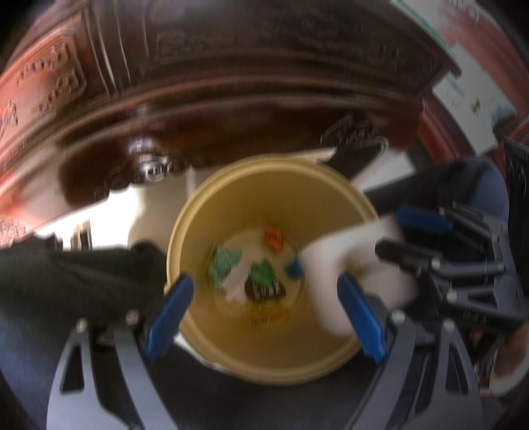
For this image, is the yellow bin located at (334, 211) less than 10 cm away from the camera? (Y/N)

N

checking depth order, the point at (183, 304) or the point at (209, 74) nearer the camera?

the point at (183, 304)

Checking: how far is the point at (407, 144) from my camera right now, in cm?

35.1 cm

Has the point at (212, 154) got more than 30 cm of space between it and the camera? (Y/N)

N

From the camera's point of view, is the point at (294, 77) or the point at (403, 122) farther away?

the point at (403, 122)

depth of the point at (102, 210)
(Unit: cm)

41.5 cm

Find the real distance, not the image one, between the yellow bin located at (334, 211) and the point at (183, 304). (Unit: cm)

27.2 cm

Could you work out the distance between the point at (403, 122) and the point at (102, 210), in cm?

72.6 cm

